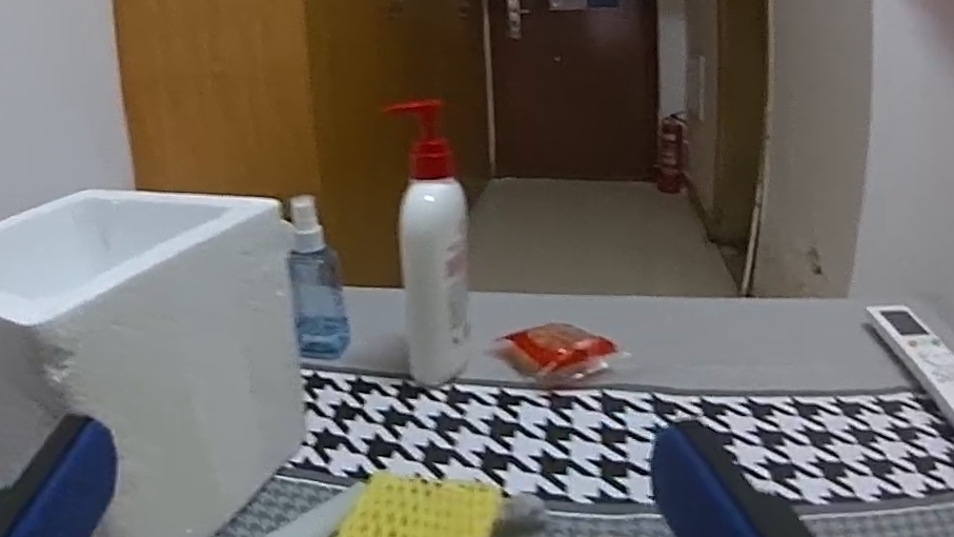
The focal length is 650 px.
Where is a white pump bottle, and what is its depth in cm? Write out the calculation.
Position in the image: (434, 278)
Edge pixels: (397, 244), (467, 238)
Span in pixels = √((467 - 397)² + (244 - 238)²) = 70 px
True span ≈ 4.9 cm
Distance from the camera = focal length · true span / span in pixels = 650 · 4.9 / 70 = 45.5 cm
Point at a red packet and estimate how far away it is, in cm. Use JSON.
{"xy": [556, 350], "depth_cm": 44.4}
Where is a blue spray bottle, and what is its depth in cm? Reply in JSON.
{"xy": [315, 298], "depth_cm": 50.5}
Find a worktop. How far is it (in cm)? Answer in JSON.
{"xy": [591, 435], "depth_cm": 38.1}
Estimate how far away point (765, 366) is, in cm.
42.2
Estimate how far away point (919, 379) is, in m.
0.344
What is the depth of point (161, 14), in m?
1.564
